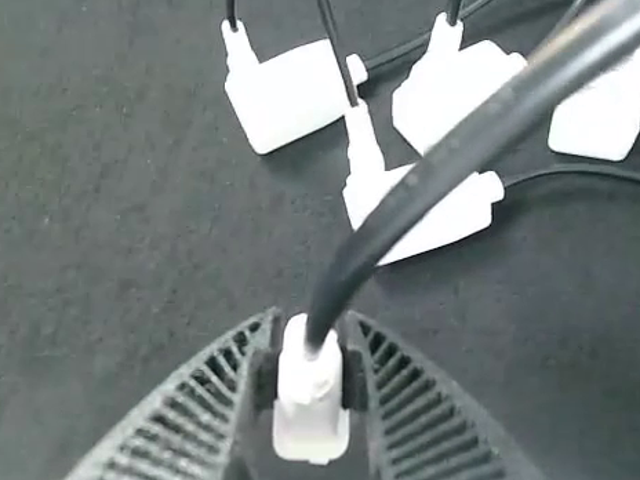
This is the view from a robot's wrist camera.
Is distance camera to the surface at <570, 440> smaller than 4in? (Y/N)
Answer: N.
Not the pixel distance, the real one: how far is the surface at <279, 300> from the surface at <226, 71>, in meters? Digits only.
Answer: 0.112
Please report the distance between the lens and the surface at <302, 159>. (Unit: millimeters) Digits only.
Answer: 259
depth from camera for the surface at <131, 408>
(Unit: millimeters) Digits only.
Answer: 233
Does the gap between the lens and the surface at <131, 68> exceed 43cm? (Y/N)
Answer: N.
